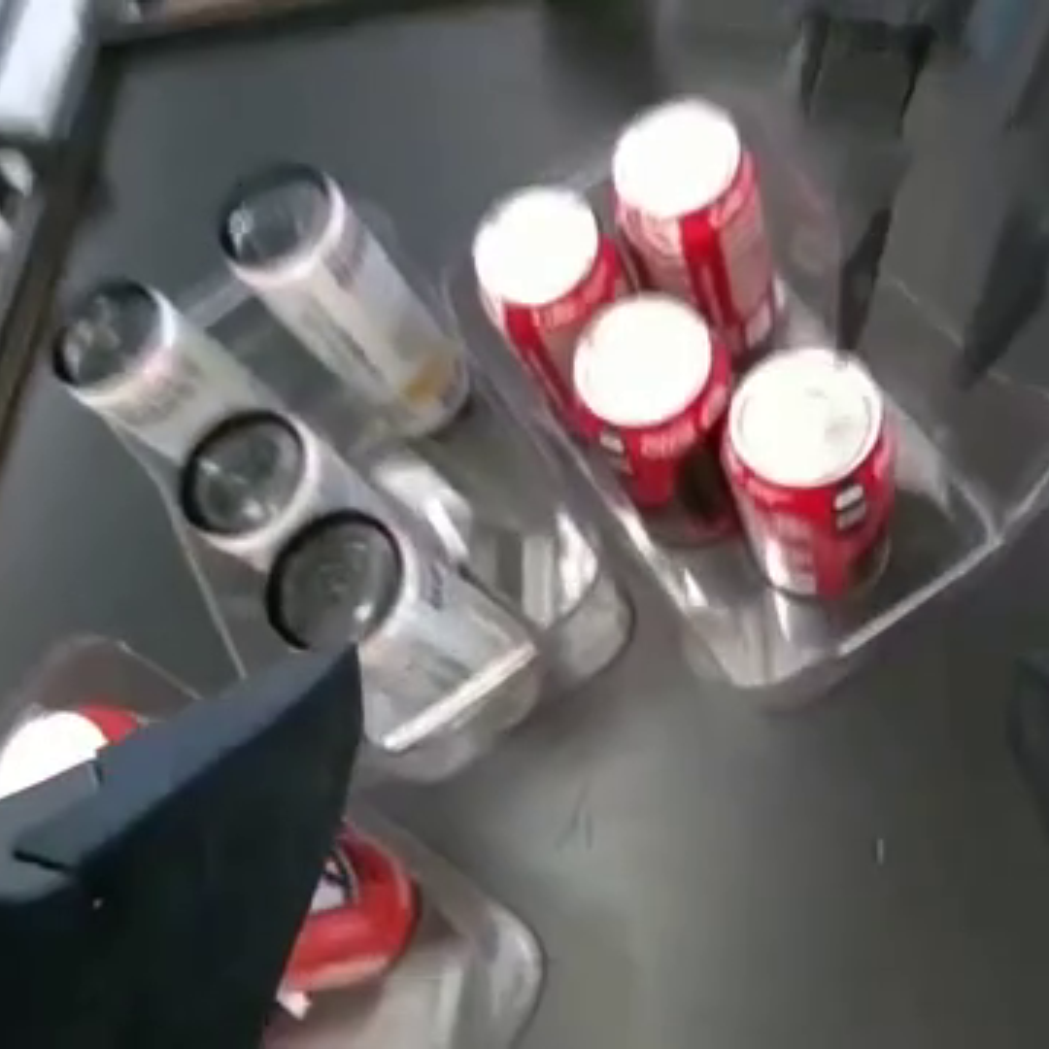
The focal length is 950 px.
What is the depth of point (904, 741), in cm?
41.9
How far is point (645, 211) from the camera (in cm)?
39.2
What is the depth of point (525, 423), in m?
0.516
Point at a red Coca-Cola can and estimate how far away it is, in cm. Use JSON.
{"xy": [808, 456], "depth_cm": 34.1}
